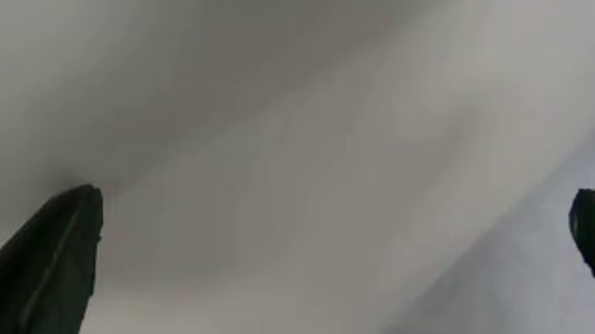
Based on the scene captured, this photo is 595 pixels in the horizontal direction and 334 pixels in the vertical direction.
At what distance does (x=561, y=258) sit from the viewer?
2.130 ft

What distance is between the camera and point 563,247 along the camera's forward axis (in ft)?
2.141

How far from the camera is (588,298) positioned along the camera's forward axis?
631mm

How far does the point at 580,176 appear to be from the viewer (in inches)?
26.30
